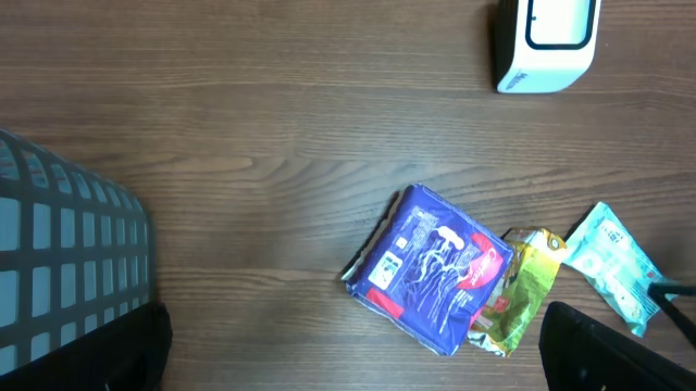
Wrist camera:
Query: The yellow-green packet located at (x=496, y=331) — how much sideways and how much up or down to line up?
Result: 14.3 centimeters right and 19.6 centimeters down.
Query: For the next grasp on the grey basket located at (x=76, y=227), shift left or shift right?
Result: Left, as far as I can tell.
Query: In the photo, does the purple packet located at (x=421, y=277) appear to the left of the hand?
Result: no
Query: What depth does the camera see the grey basket at?
Result: Approximately 23.1 centimeters.
Query: How much does the wrist need to advance for the fingertips to be even with the purple packet located at (x=421, y=277)?
Result: Around 19.8 centimeters forward.
Query: The yellow-green packet located at (x=496, y=331): still ahead of the fingertips after they advance 10 centimeters in the direction they face?
Result: yes
